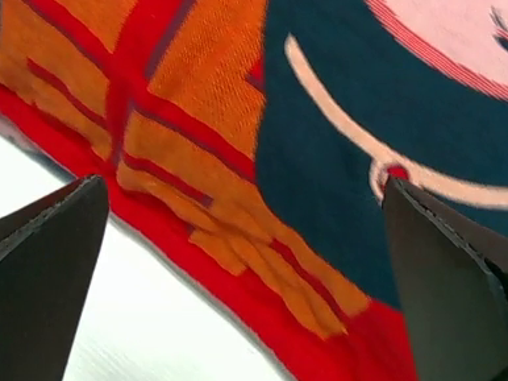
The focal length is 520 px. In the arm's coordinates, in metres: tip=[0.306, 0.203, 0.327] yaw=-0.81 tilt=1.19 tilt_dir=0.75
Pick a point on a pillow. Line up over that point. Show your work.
Pillow: at (237, 21)
Spot straight below the gripper: (251, 249)
Error right in the image ≈ -0.009 m
Error up in the image ≈ 0.121 m
Image right, in the arm's axes = (cos(yaw), sin(yaw)) = (cos(-0.81), sin(-0.81)) = (0.689, -0.724)
Image up, in the arm's axes = (-sin(yaw), cos(yaw)) = (0.724, 0.689)
Move = error right × image right + error up × image up = -0.009 × (0.689, -0.724) + 0.121 × (0.724, 0.689) = (0.081, 0.090) m
Goal = tip + move = (0.306, 0.203) + (0.081, 0.090) = (0.387, 0.293) m
Distance to move = √(0.081² + 0.090²) = 0.121 m
Lined up to begin with (within 0.02 m)? 0.121 ≥ 0.02, so no
